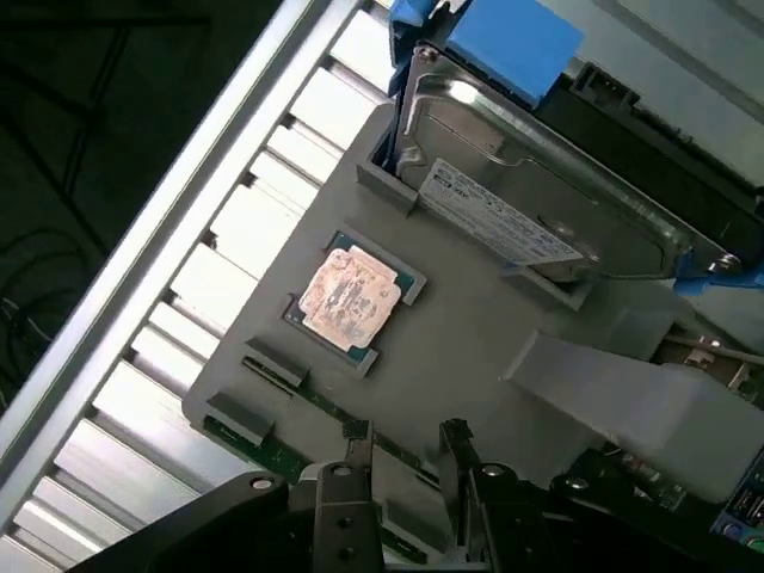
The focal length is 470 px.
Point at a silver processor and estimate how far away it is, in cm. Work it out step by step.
Location: (349, 299)
Endpoints: (324, 338), (376, 258)
Apparent span = √((376 − 324)² + (338 − 258)²) = 95 px
Actual span ≈ 4.9 cm
Depth = focal length × actual span / apparent span = 470 × 4.9 / 95 = 24.2 cm
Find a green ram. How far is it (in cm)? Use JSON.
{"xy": [316, 405], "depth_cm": 23.6}
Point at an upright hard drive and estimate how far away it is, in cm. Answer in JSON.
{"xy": [525, 208], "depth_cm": 15.3}
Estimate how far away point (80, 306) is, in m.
0.26
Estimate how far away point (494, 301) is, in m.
0.26
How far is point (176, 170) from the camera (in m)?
0.26
